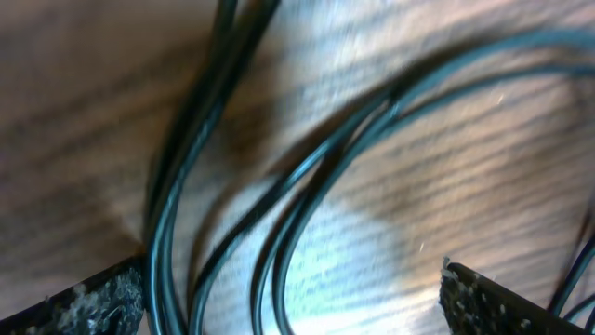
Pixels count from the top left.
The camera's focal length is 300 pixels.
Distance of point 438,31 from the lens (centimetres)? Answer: Close to 8.7 centimetres.
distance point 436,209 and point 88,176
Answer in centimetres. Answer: approx 11.4 centimetres
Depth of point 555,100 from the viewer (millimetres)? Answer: 106 millimetres.
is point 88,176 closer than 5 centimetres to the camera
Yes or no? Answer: No
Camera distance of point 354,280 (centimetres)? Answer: About 11.8 centimetres.
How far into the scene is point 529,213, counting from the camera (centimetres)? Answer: Approximately 12.5 centimetres.
